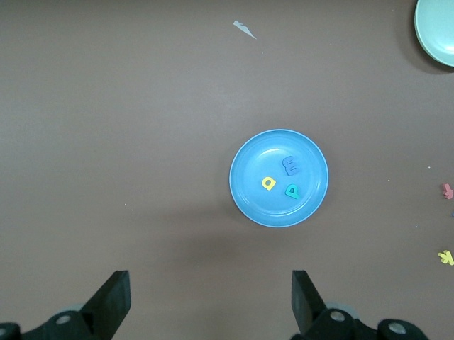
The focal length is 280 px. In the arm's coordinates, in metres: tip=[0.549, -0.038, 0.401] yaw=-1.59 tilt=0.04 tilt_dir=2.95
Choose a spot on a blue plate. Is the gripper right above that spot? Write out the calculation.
Blue plate: pixel (279, 168)
Going straight down, the gripper lands at: (225, 177)
Offset right in the picture ~ 0.111 m
Offset up in the picture ~ 0.018 m
Picture right, in the arm's axes = (cos(yaw), sin(yaw)) = (cos(-1.59), sin(-1.59)) = (-0.019, -1.000)
Picture up, in the arm's axes = (-sin(yaw), cos(yaw)) = (1.000, -0.019)
Move = offset right * picture right + offset up * picture up = 0.111 * (-0.019, -1.000) + 0.018 * (1.000, -0.019) = (0.016, -0.111) m
Target = tip + move = (0.549, -0.038) + (0.016, -0.111) = (0.565, -0.149) m
Distance to move = sqrt(0.016**2 + (-0.111)**2) = 0.112 m
Lined up (within 0.02 m)? 0.112 >= 0.02, so no
